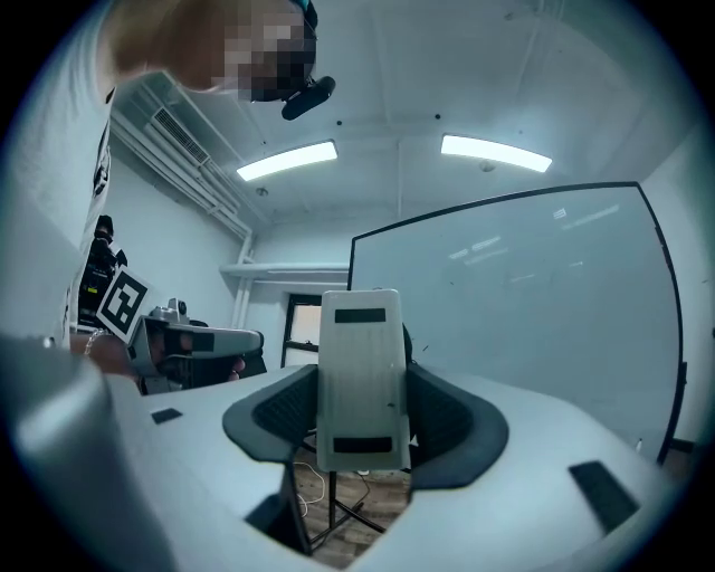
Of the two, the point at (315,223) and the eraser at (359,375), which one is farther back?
The point at (315,223) is deeper.
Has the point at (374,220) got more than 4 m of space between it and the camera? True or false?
False
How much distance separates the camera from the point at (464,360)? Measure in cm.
I'd estimate 40.2 cm.
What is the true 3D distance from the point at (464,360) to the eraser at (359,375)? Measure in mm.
Around 453 mm.
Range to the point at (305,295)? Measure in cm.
About 293.8 cm.
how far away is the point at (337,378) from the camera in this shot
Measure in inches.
Looks like 3.4 in.
